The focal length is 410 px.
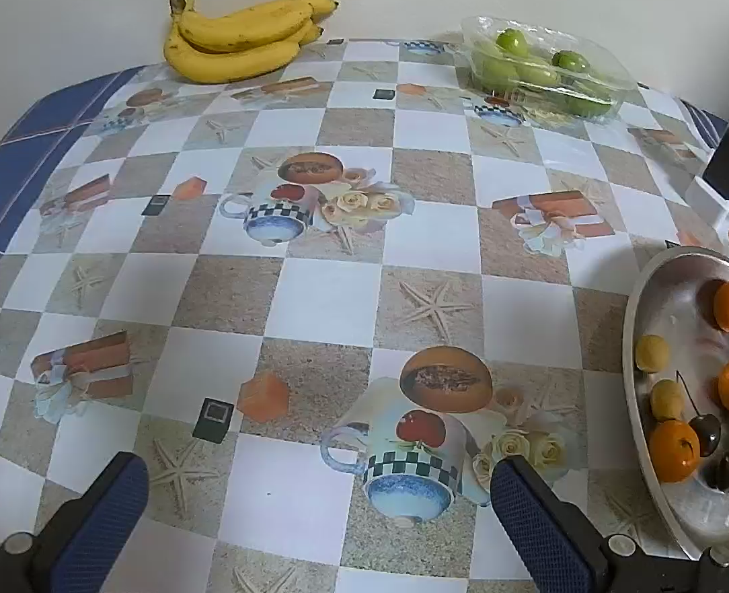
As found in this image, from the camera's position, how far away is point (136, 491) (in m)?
0.09

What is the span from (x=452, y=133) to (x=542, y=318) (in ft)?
0.62

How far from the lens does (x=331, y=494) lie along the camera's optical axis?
193 millimetres

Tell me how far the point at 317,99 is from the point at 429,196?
0.571 feet

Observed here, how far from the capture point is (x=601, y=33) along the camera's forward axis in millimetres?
403

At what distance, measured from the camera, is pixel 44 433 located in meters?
0.21

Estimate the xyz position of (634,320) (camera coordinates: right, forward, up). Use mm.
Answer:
(163, 210, -10)

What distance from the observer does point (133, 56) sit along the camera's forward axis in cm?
49.1

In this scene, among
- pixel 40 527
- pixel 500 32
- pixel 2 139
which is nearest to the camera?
pixel 40 527

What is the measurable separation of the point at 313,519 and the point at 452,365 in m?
0.11

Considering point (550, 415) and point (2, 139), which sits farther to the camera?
point (2, 139)

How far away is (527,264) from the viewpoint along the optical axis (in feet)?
0.89

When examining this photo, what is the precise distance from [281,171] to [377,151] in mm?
81

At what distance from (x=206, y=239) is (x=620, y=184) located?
35.8 cm

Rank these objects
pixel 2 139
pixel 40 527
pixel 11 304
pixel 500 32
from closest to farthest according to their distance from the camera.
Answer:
pixel 40 527 → pixel 11 304 → pixel 500 32 → pixel 2 139

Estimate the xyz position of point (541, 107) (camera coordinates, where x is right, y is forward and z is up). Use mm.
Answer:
(190, 378, 201)

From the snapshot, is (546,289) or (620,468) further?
(546,289)

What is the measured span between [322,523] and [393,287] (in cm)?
14.6

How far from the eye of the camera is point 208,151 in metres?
0.35

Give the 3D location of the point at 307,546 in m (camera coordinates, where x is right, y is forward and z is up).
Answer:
(-0.026, 0.178, -0.124)

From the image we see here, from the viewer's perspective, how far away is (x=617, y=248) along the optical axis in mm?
278

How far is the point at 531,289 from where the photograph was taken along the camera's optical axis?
0.26 meters

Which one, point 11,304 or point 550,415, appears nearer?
point 550,415
